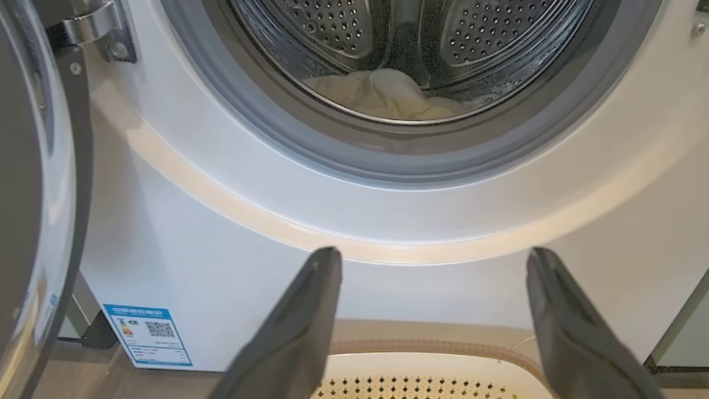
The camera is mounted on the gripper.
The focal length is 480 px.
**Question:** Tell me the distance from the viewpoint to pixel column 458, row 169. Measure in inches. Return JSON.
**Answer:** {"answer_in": 15.2}

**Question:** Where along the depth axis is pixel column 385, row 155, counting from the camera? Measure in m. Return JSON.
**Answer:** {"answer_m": 0.390}

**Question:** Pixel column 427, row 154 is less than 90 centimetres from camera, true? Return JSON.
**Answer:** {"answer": true}

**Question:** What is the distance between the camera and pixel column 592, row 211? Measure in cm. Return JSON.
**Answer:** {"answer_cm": 37.5}

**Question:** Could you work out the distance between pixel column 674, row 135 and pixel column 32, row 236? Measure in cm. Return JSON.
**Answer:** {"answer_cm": 39.2}

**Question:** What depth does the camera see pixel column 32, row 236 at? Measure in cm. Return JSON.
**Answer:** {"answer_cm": 22.3}

